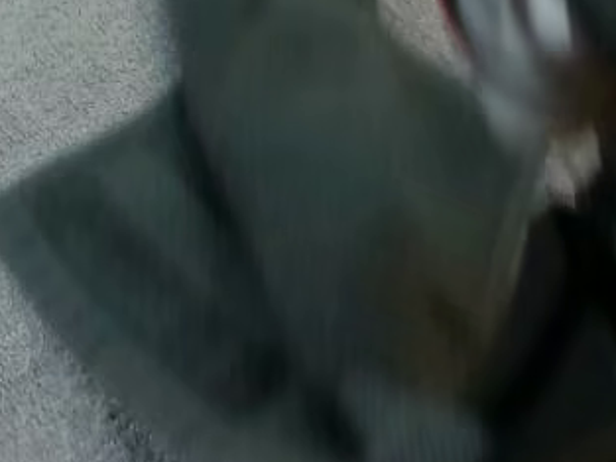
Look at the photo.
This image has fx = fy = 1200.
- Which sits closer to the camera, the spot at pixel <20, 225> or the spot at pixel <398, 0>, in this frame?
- The spot at pixel <20, 225>
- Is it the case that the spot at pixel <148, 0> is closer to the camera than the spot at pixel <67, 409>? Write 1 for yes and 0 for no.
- 0
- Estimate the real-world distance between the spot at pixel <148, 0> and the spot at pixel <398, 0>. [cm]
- 9.5 cm
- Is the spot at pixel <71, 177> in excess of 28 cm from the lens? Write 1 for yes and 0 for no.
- 1
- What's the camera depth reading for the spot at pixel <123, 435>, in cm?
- 35.9 cm
